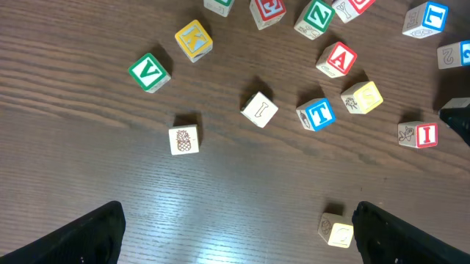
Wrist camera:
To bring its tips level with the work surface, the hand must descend 20.6 cm.
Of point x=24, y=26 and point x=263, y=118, point x=263, y=118 is higher.
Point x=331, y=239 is 3.1 cm above the work surface.
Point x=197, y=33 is 3.1 cm above the work surface.
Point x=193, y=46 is 3.0 cm above the work surface.
